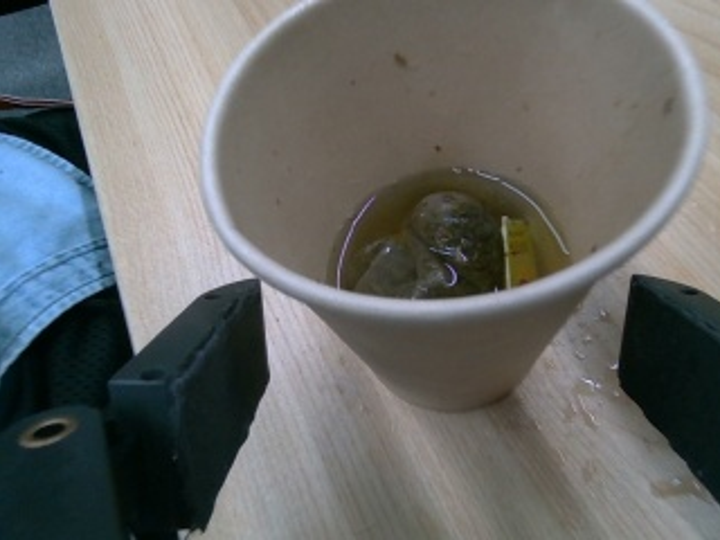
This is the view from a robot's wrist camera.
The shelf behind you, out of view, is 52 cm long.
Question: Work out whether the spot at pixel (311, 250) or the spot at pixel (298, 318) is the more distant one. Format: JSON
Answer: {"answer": "spot at pixel (298, 318)"}

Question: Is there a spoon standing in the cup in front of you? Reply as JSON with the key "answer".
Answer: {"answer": "no"}

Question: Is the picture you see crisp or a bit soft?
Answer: A bit soft and grainy.

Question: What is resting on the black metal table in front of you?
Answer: The table is light wood; a cup.

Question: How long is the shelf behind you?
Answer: The shelf behind me is 52 cm long.

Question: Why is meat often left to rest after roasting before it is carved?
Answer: Resting lets the juices settle so that fewer run out when the meat is cut.

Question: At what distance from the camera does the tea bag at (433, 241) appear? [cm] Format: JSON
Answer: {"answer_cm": 12.1}

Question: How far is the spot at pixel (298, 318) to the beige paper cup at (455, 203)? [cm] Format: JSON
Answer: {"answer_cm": 6.0}

